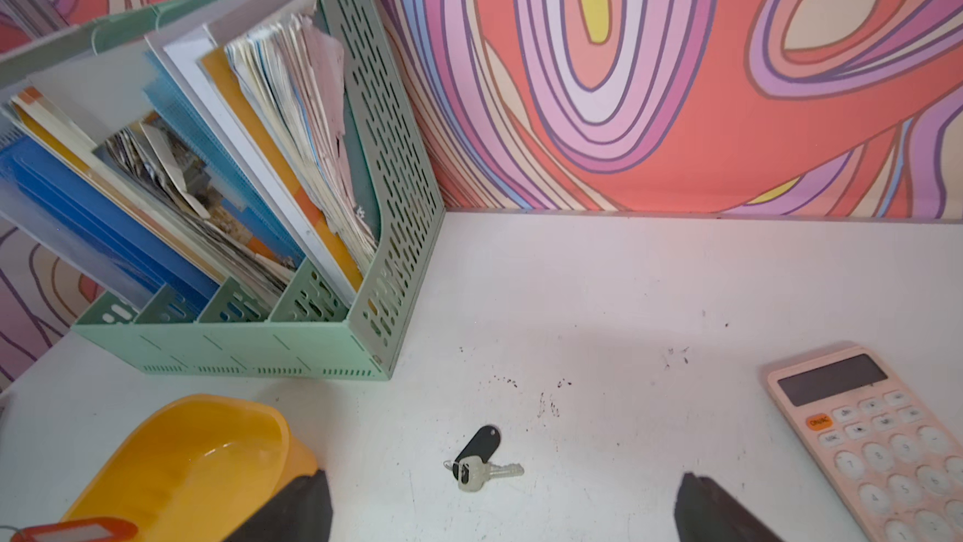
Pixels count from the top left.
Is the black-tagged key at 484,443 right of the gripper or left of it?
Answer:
Left!
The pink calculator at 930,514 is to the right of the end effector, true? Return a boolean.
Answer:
True
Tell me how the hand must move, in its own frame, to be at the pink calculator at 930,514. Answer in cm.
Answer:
The gripper should go 26.4 cm right, 13.4 cm down and 8.8 cm forward.
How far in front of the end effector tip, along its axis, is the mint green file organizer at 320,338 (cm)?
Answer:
21.8 cm ahead.
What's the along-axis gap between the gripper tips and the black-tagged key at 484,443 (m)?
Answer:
The black-tagged key at 484,443: 0.166 m.
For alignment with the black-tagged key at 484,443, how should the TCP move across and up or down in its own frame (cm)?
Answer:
Shift 2.3 cm left and 16.5 cm down.
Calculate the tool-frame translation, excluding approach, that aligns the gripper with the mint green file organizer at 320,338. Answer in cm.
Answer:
Shift 17.4 cm left and 10.0 cm down.
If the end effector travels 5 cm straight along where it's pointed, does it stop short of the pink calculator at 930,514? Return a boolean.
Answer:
True
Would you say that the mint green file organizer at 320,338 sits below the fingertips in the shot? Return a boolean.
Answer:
False.
